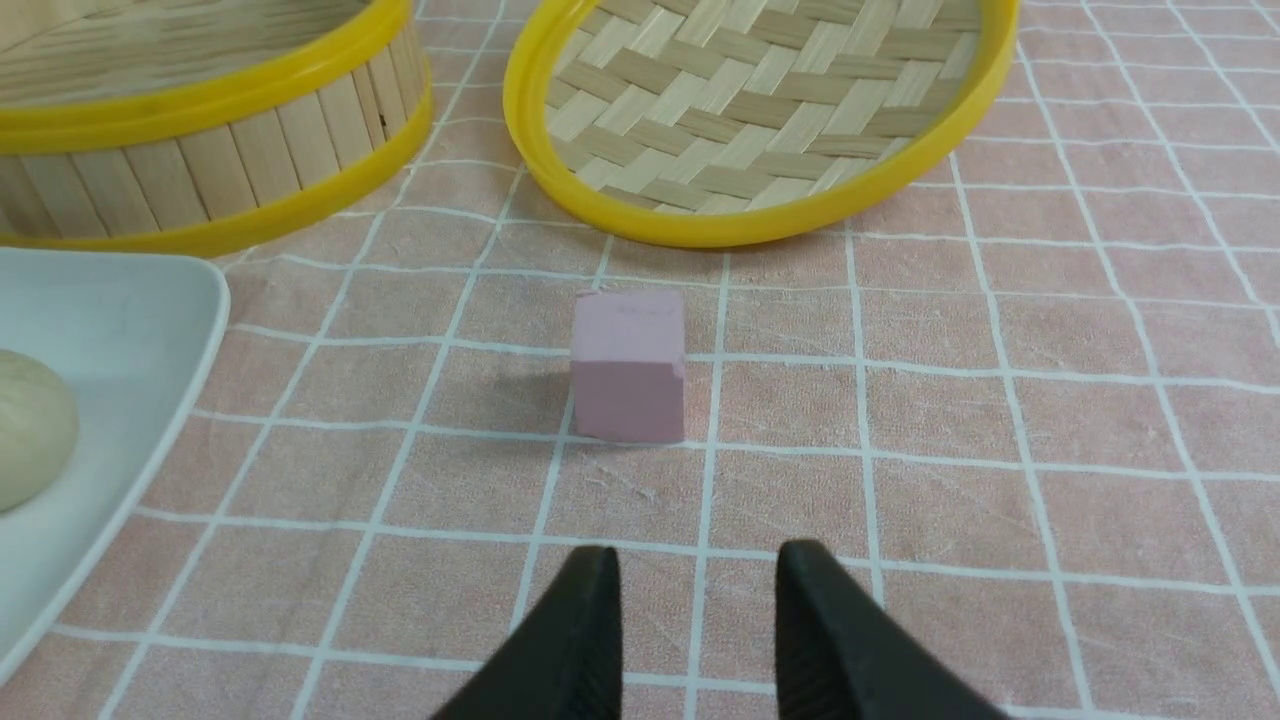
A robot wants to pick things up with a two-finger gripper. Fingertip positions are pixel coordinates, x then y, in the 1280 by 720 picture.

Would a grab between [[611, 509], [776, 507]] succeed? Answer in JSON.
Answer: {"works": false, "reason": "misses"}

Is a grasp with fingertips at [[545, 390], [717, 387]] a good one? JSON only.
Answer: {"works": true}

